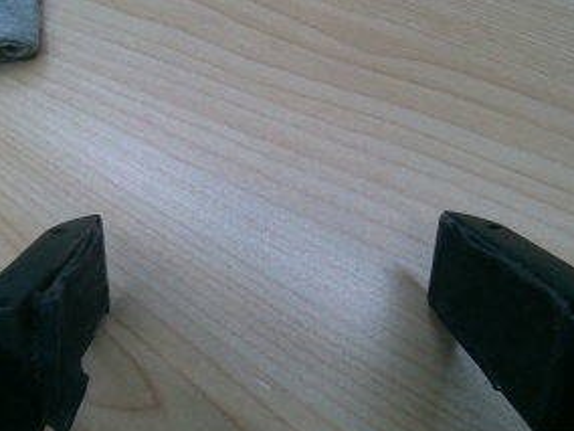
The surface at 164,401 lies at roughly 0.094 m from the camera.
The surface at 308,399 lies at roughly 0.098 m from the camera.
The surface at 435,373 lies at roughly 0.103 m from the camera.
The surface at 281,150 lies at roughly 0.126 m from the camera.
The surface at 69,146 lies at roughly 0.120 m from the camera.
